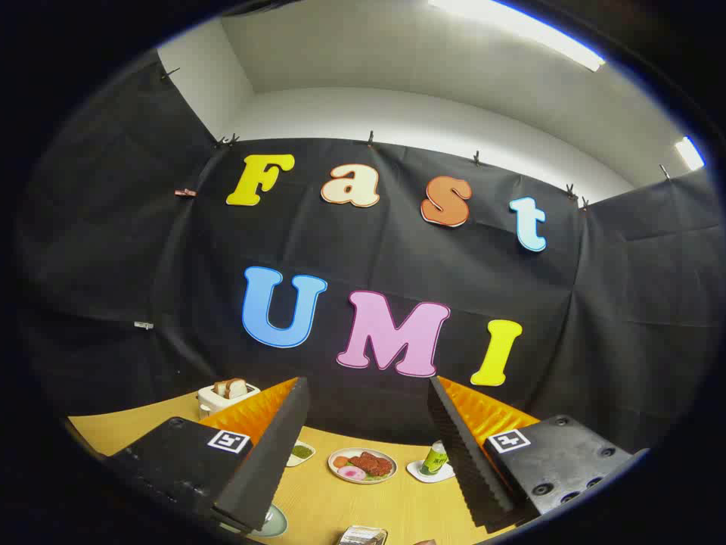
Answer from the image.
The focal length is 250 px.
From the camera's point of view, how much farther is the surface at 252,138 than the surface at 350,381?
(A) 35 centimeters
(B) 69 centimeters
A

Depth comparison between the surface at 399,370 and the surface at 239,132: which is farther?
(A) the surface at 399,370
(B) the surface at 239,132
B

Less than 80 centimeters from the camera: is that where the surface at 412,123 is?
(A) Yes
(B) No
B

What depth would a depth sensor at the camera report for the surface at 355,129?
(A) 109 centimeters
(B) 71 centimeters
A

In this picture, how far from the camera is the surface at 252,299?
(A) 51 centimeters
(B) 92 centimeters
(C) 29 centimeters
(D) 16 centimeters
B

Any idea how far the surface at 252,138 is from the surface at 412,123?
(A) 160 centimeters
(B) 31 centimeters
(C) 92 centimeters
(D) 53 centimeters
C

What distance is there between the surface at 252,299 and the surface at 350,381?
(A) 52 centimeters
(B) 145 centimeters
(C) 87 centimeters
A

